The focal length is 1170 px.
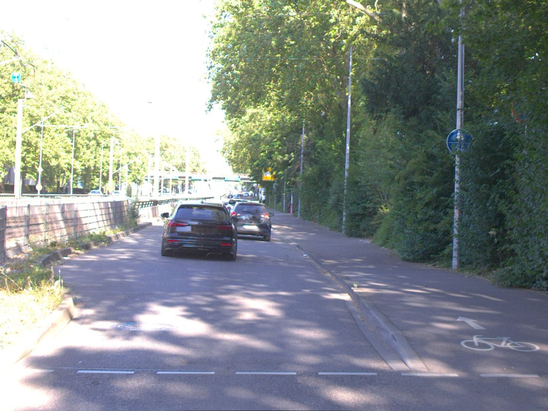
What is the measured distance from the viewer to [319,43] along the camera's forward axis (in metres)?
64.2

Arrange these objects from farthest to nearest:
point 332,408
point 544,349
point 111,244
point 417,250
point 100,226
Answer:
point 100,226 > point 111,244 > point 417,250 > point 544,349 > point 332,408

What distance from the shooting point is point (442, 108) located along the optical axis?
29270 millimetres

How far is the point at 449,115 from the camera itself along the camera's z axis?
29.4m

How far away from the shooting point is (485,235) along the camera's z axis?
24580mm

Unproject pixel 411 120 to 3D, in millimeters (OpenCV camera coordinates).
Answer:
(3793, -2319, 32297)

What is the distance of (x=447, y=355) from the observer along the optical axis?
11.3 m

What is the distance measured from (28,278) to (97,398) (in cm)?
999

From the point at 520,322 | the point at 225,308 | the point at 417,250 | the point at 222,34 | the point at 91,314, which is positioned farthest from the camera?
the point at 222,34

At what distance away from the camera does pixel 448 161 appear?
28.0 meters

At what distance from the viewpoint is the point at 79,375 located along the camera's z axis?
10.1 metres

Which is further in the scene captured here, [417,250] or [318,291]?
[417,250]

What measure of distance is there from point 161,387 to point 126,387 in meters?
0.29

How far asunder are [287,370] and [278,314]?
5157 millimetres

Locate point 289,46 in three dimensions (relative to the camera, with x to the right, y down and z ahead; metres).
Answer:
(0.73, -7.54, 56.07)

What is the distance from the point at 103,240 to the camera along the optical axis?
106 feet

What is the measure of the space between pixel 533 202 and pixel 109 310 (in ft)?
26.3

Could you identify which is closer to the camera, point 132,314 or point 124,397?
point 124,397

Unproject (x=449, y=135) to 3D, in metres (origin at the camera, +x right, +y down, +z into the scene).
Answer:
(4.47, -1.77, 29.91)

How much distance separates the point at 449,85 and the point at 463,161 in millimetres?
3256

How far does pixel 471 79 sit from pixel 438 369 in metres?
16.6

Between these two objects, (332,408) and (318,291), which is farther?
(318,291)

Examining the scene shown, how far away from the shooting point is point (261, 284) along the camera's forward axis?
21624 mm
